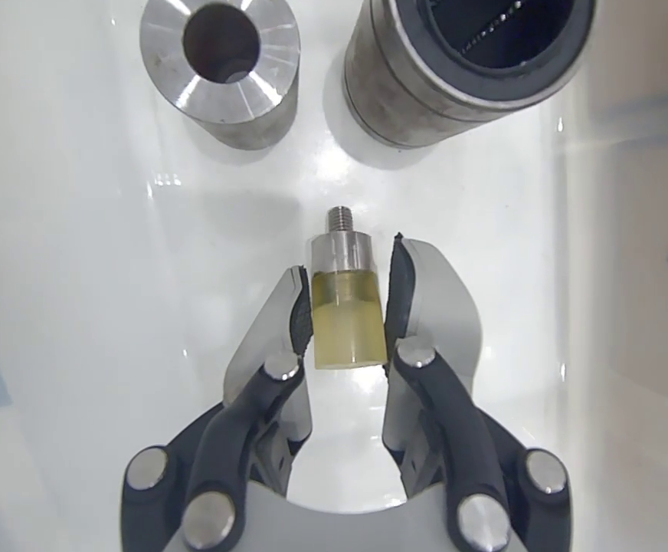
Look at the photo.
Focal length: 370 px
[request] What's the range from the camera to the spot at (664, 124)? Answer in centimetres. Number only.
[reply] 10.6
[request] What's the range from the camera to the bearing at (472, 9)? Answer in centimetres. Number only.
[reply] 10.3
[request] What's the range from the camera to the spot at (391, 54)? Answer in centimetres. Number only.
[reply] 7.7
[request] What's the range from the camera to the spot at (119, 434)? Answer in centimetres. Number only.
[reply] 15.8
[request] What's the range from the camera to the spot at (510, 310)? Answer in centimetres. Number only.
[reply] 16.2
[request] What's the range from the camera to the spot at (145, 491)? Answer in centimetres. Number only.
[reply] 6.8
